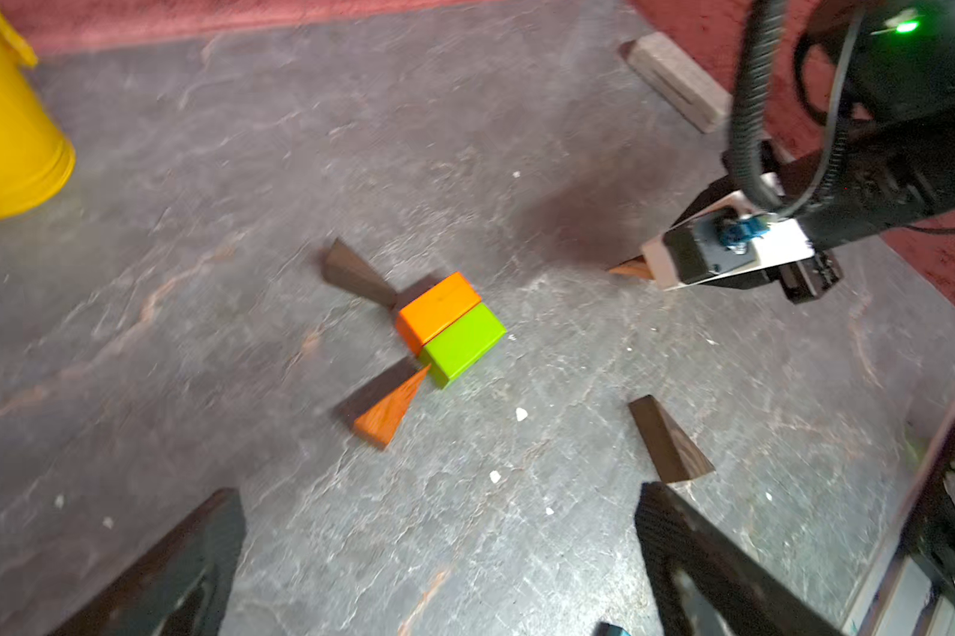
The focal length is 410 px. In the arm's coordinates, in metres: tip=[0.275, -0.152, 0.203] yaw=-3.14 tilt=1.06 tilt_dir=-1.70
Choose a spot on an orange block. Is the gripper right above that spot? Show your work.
Orange block: at (439, 307)
Going straight down, the gripper lands at: (374, 537)
Gap right in the picture ≈ 0.034 m
Gap up in the picture ≈ 0.139 m
Picture right, in the arm's axes = (cos(yaw), sin(yaw)) = (cos(-3.14), sin(-3.14)) = (-1.000, -0.002)
Picture up, in the arm's axes = (-sin(yaw), cos(yaw)) = (0.002, -1.000)
Move = gap right * picture right + gap up * picture up = 0.034 * (-1.000, -0.002) + 0.139 * (0.002, -1.000) = (-0.034, -0.139) m
New position = tip + move = (0.275, -0.152) + (-0.034, -0.139) = (0.241, -0.291) m
Distance to move = sqrt((-0.034)^2 + (-0.139)^2) = 0.143 m
Lined up (within 0.02 m)? 0.143 >= 0.02, so no
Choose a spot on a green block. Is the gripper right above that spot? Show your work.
Green block: at (463, 343)
Going straight down, the gripper lands at: (374, 537)
Gap right in the picture ≈ 0.053 m
Gap up in the picture ≈ 0.114 m
Picture right, in the arm's axes = (cos(yaw), sin(yaw)) = (cos(-3.14), sin(-3.14)) = (-1.000, -0.002)
Picture up, in the arm's axes = (-sin(yaw), cos(yaw)) = (0.002, -1.000)
Move = gap right * picture right + gap up * picture up = 0.053 * (-1.000, -0.002) + 0.114 * (0.002, -1.000) = (-0.053, -0.114) m
New position = tip + move = (0.275, -0.152) + (-0.053, -0.114) = (0.222, -0.266) m
Distance to move = sqrt((-0.053)^2 + (-0.114)^2) = 0.126 m
Lined up (within 0.02 m)? 0.126 >= 0.02, so no
